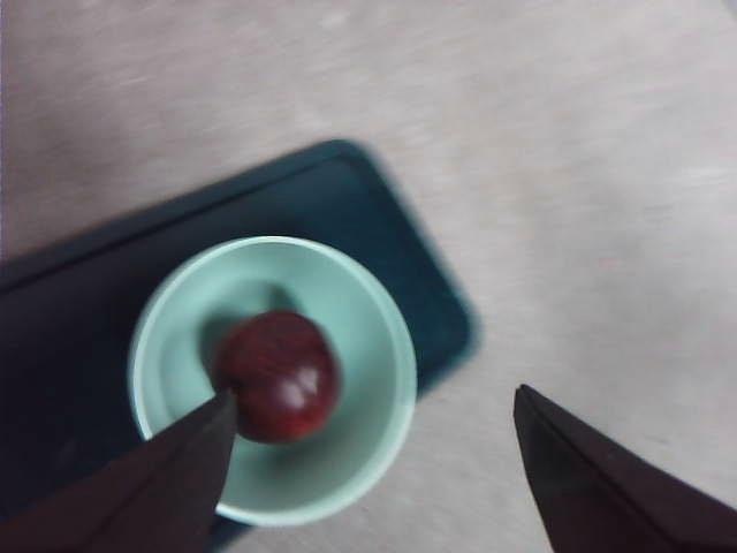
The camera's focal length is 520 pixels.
Distance from camera: which is greater, point (241, 330) or point (495, 27)?
point (495, 27)

What distance is point (390, 51) from the camera at? (in inches)
15.1

what depth is point (613, 452) at
(in inches)
3.5

Point (270, 249) and point (483, 495): which one is nearer to the camera?
point (270, 249)

Measure point (390, 51) to point (270, 249), straight line. (in inches)
8.3

Tell me the distance from the viewpoint to point (301, 320). (in inches)
9.7

How distant is point (495, 27) from point (483, 495)? (in inches)
14.3

